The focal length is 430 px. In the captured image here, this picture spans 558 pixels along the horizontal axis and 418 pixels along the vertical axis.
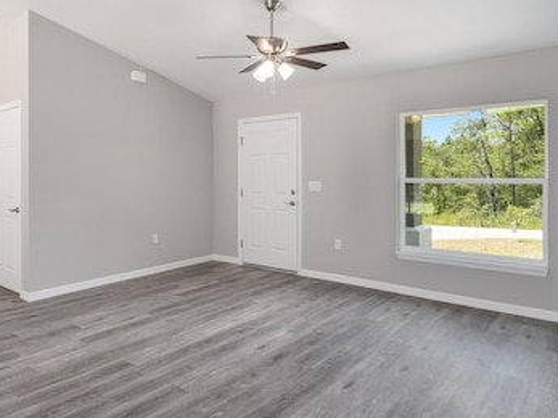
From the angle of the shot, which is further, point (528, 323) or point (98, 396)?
point (528, 323)

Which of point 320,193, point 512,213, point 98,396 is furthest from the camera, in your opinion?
point 320,193

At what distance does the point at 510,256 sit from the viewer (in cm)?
465

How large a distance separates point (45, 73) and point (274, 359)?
12.1 ft

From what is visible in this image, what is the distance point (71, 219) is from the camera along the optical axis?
4588 millimetres

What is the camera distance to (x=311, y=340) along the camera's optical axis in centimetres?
361

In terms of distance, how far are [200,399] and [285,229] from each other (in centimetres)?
358

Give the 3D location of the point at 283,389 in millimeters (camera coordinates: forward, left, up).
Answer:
(2759, -3, -1105)

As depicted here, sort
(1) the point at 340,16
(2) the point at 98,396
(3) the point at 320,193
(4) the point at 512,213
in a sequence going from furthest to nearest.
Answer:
(3) the point at 320,193, (4) the point at 512,213, (1) the point at 340,16, (2) the point at 98,396

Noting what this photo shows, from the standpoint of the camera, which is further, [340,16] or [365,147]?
[365,147]

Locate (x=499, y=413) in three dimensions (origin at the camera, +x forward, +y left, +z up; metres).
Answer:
(2.70, -1.18, -1.12)

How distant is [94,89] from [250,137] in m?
2.32

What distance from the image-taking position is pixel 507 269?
457 cm

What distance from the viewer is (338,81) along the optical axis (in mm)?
5413

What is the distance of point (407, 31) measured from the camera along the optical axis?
4.06m

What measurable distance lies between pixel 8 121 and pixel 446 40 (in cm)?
463

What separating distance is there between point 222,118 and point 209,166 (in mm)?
769

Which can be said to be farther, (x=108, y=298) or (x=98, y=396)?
(x=108, y=298)

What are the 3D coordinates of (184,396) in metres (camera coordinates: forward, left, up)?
(2.57, 0.58, -1.11)

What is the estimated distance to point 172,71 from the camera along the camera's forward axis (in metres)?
5.49

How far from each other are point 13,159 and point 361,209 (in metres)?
4.05

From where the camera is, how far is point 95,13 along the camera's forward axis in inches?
160

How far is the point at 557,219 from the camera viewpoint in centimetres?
438
